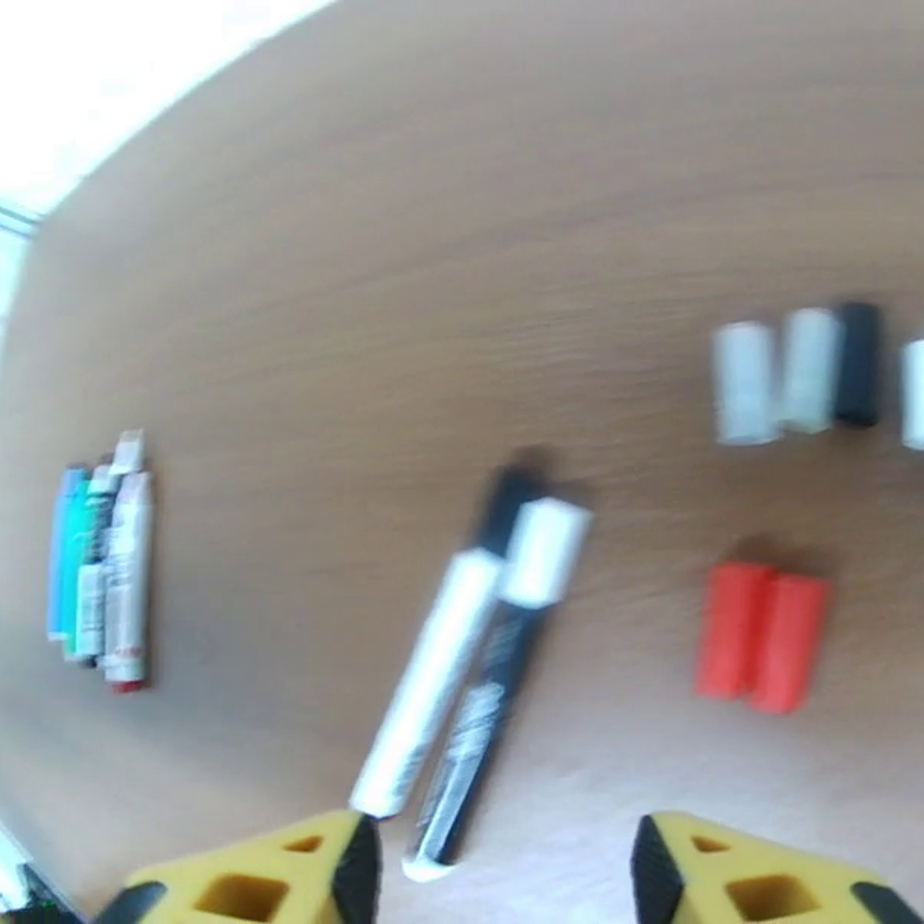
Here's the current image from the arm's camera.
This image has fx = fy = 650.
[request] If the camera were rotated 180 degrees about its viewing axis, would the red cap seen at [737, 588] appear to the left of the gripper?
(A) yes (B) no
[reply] (A) yes
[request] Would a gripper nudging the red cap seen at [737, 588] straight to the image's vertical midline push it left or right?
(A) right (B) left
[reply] (B) left
